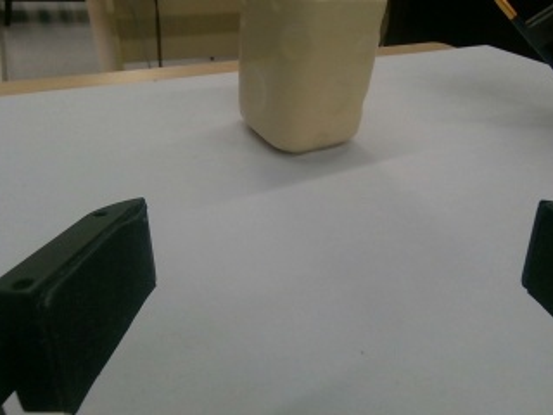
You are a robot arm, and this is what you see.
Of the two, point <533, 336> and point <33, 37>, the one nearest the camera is point <533, 336>.
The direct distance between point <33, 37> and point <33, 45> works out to 24.3 cm.
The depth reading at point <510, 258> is 21.4 cm.
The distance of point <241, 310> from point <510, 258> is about 16.1 cm.
